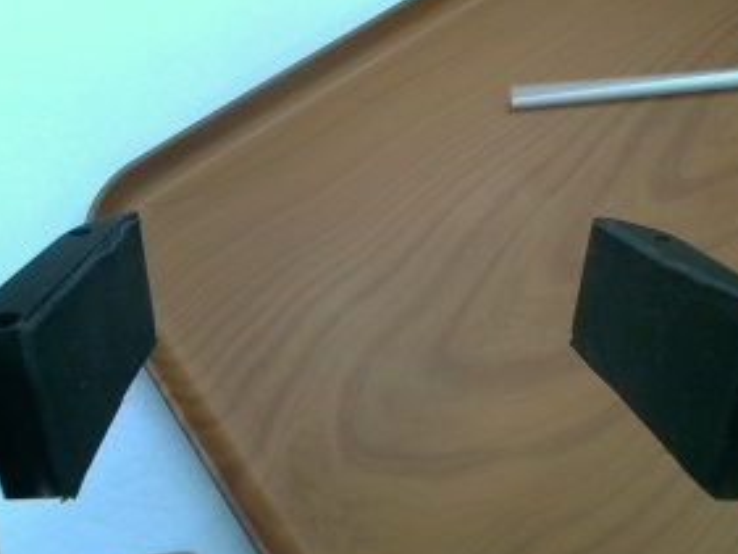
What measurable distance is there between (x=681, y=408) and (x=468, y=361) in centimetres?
10.1

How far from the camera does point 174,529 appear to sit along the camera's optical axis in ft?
0.540

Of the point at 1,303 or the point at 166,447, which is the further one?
the point at 166,447

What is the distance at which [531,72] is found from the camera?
0.772 ft

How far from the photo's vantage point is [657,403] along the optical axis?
0.092 m

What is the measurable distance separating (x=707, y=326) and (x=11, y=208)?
227 mm

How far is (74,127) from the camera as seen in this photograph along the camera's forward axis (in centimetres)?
22.6

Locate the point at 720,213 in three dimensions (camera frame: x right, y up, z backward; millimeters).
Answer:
(123, 22, -209)

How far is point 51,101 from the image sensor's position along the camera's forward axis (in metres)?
0.231

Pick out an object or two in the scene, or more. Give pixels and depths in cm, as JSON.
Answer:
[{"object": "bare tray", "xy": [400, 277], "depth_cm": 19.8}]

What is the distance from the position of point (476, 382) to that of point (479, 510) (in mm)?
38

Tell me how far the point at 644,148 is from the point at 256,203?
14.7 centimetres

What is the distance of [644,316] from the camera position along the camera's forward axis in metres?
0.094

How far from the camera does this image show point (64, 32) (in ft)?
0.812

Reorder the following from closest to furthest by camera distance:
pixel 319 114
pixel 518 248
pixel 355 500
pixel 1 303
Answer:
pixel 1 303 → pixel 355 500 → pixel 518 248 → pixel 319 114

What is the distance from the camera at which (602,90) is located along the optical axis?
230 mm

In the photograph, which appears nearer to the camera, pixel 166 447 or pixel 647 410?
pixel 647 410

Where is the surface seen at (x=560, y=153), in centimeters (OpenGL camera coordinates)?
(7.2, 4.7, -21.9)
